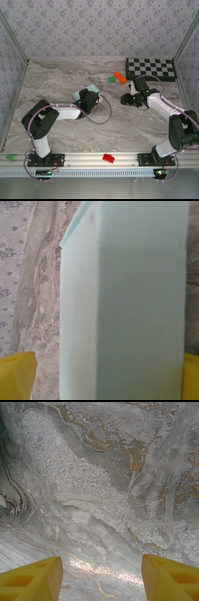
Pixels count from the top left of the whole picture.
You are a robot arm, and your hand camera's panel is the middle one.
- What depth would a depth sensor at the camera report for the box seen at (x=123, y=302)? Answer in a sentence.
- I'd say 2.5 in.
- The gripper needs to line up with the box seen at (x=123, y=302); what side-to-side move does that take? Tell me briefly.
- From here, 0.3 in right.
